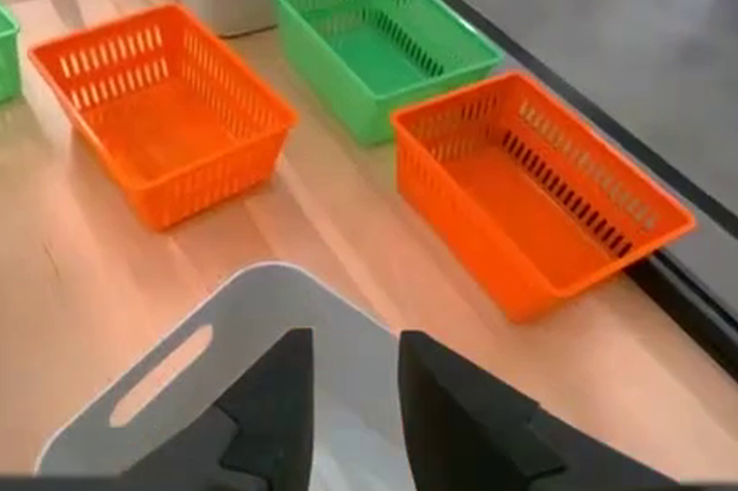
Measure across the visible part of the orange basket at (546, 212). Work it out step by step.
Real size: about 11.6 cm
Opposite edges: (454, 249), (589, 131)
Size in the image = sqrt((589 - 454)^2 + (249 - 131)^2) = 179 px
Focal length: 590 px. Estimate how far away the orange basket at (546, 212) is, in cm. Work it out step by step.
Depth = focal length * real size / size in the image = 590 * 11.6 / 179 = 38.2 cm
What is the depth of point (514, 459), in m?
0.062
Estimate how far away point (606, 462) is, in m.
0.061
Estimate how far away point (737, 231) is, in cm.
152.5
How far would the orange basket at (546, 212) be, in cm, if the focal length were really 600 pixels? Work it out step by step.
Depth = focal length * real size / size in the image = 600 * 11.6 / 179 = 38.9 cm
